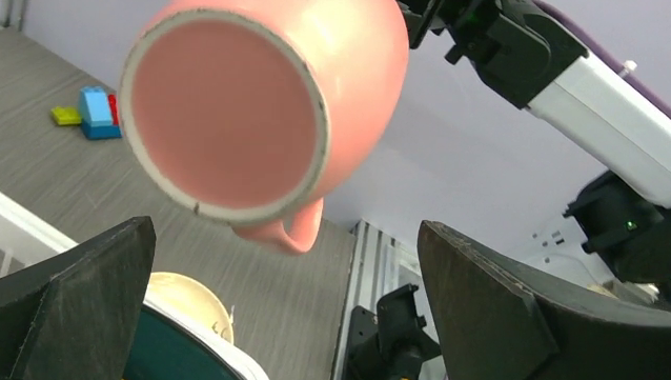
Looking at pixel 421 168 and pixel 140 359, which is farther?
pixel 421 168

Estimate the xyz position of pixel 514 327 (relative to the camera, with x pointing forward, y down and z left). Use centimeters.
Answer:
(9.0, 2.6, -3.4)

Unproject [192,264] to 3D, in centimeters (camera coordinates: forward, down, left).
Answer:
(59.9, 10.0, 19.2)

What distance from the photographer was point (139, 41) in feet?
0.355

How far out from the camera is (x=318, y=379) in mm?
591

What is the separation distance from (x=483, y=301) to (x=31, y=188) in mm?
601

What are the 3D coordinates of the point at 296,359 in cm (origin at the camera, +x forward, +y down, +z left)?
(59.1, 21.8, 5.2)

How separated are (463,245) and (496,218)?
77.1cm

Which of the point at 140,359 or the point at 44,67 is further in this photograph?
the point at 44,67

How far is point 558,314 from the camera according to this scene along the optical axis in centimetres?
7.7

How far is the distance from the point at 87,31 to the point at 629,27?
0.836m

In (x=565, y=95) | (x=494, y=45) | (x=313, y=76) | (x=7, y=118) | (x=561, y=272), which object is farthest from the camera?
(x=7, y=118)

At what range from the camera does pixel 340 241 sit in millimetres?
811

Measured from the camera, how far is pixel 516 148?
2.516ft

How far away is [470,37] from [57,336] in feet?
0.981

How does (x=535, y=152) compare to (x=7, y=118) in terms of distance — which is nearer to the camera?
(x=7, y=118)

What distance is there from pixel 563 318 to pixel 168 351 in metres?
0.298

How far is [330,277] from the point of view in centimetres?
73.5

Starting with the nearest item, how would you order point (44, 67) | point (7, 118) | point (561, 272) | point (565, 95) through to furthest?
point (565, 95) < point (561, 272) < point (7, 118) < point (44, 67)

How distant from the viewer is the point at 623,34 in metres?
0.652

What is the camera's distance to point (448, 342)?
0.126 m

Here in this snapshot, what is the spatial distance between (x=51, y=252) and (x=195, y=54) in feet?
1.069

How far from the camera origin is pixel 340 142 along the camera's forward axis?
4.61 inches
